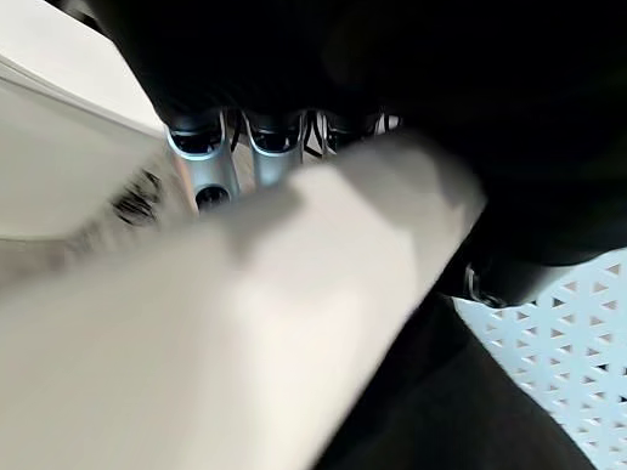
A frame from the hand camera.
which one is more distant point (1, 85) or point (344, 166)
Given point (1, 85) and point (344, 166), the farther one from the lens is point (1, 85).
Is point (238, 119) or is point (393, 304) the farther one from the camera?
Of point (238, 119) and point (393, 304), the more distant from the viewpoint is point (238, 119).
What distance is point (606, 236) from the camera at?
Point (606, 236) sits 6.9cm from the camera.
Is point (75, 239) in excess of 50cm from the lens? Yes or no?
Yes
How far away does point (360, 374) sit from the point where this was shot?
Point (360, 374) has a depth from the camera of 6.0cm.
